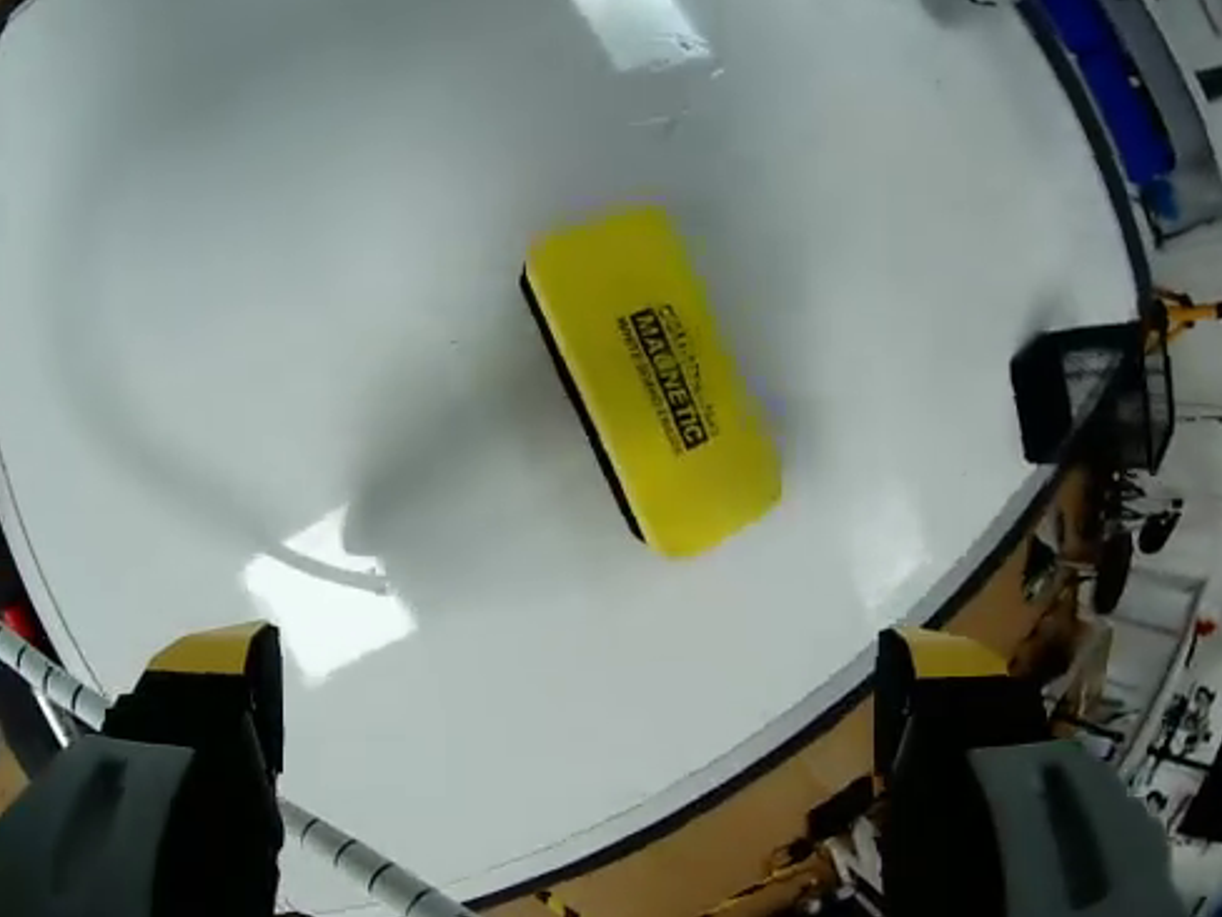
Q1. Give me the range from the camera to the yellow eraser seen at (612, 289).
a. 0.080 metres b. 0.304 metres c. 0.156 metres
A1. c

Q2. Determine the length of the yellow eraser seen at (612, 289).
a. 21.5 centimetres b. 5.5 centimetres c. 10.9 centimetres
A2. c

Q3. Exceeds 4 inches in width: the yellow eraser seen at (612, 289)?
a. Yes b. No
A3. b

